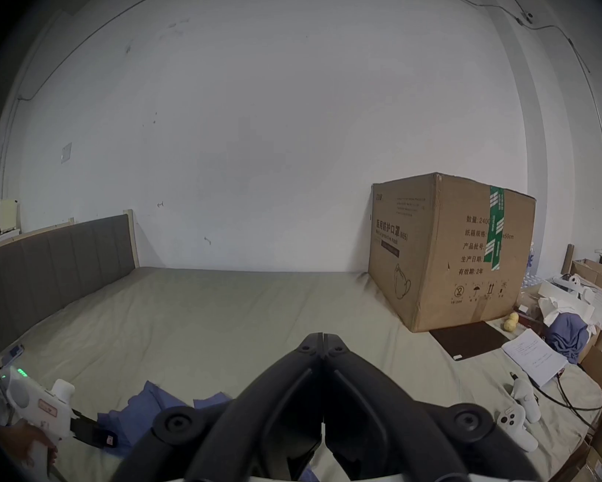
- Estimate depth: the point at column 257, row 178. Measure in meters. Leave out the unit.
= 1.089
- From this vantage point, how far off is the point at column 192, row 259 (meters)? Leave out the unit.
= 1.182
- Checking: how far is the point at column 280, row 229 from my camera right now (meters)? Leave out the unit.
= 1.140
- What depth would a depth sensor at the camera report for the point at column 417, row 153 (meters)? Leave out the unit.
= 1.026
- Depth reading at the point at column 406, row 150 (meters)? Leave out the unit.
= 1.027
